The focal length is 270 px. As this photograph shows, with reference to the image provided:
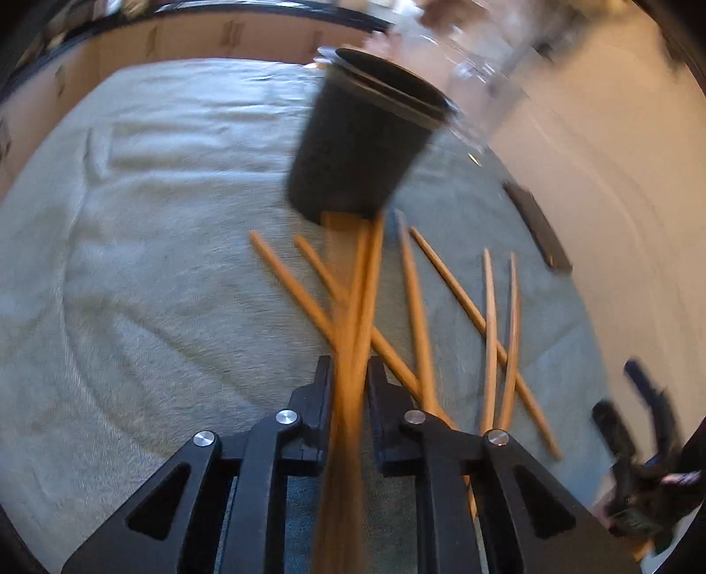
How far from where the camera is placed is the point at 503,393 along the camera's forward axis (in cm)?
16.5

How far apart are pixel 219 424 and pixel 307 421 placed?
55 mm

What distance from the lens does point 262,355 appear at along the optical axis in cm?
12.4

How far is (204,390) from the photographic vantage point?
10.6 centimetres

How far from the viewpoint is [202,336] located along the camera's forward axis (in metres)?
0.12

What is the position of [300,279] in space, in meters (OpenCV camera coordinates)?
(-0.029, -0.009, 0.152)

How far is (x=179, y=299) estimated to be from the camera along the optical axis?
0.392 feet

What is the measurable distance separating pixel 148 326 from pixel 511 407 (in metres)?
0.23

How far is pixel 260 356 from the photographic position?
4.88 inches

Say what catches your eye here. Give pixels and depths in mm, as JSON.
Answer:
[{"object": "dark utensil holder", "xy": [366, 137], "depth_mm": 115}]

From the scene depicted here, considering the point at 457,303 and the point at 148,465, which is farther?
the point at 457,303

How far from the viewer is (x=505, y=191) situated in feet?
1.15

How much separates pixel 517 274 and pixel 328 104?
0.794 feet

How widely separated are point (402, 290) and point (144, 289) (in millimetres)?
156

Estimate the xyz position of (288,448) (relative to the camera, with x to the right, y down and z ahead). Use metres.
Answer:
(-0.018, 0.044, 0.068)

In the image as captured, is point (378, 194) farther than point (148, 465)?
Yes

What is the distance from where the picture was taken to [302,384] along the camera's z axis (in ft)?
0.41

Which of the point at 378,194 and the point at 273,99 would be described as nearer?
the point at 378,194
